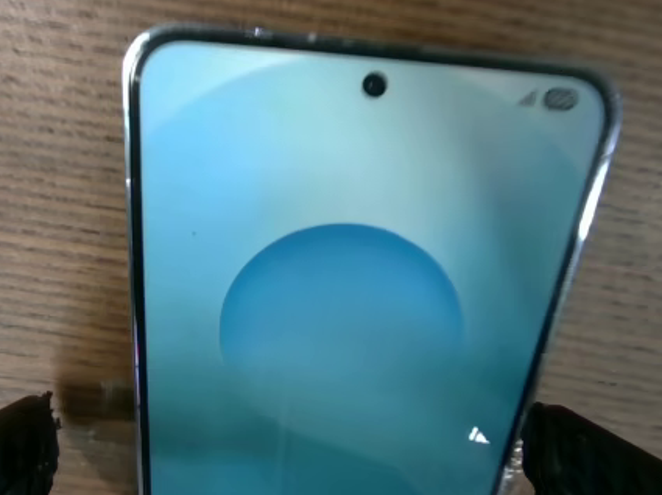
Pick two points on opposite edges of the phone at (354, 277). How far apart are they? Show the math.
Real size ≈ 7.4 cm
Opposite edges: (131, 277), (570, 277)
Apparent size = 570 - 131 = 439 px
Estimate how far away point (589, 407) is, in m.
0.102
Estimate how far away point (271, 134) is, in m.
0.074
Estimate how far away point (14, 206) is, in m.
0.087
